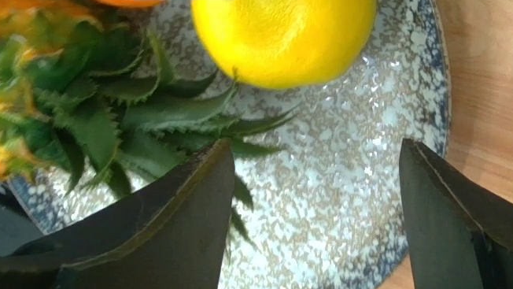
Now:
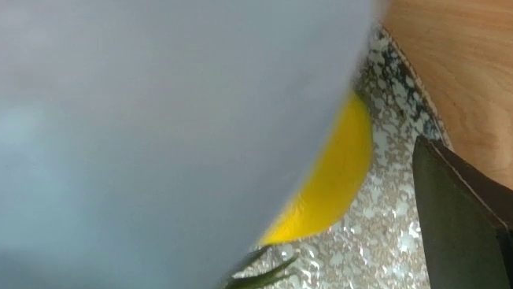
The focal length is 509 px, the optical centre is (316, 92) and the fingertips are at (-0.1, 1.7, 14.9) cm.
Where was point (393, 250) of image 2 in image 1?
[378, 123]
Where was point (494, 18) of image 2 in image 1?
out of view
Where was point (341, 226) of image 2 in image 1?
[333, 102]
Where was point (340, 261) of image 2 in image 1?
[329, 136]
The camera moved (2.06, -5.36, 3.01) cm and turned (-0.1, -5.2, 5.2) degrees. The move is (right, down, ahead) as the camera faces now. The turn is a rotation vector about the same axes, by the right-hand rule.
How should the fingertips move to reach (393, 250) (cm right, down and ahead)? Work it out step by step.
In image 1: (378, 123)
Lens distortion: small
Corrected for the turn = (378, 123) rotated by (0.1, 5.2, -5.2) degrees = (428, 115)
Shift in y = 115 - 250 = -135 px
Pixels from centre = 115 - 92 = 23 px
Depth = (focal length * move down - pixels from centre * move ahead) / shift = (509 * (-5.36) - 23 * 3.01) / (-135) = (-2728.24 - 69.23) / (-135) = -2797.47 / (-135) = 20.7 cm
Right of the camera = (x - centre x) * depth / focal length = (393 - 316) * 20.7 / 509 = 3.1 cm
Down from the camera = (y - centre y) * depth / focal length = (250 - 92) * 20.7 / 509 = 6.4 cm
From the fingertips = (right, down, depth) - fingertips = (3.1, 6.4, 20.7) - (-0.1, 1.7, 14.9) = (3.2, 4.7, 5.8) cm
Between the fingers? no
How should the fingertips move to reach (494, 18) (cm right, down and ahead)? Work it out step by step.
In image 1: out of view, so can't triangulate
Estimated depth: about 18.0 cm
Right of the camera = (x - centre x) * depth / focal length = (494 - 316) * 18.0 / 509 = 6.3 cm
Down from the camera = (y - centre y) * depth / focal length = (18 - 92) * 18.0 / 509 = -2.6 cm
From the fingertips = (right, down, depth) - fingertips = (6.3, -2.6, 18.0) - (-0.1, 1.7, 14.9) = (6.4, -4.3, 3.1) cm
Between the fingers? no
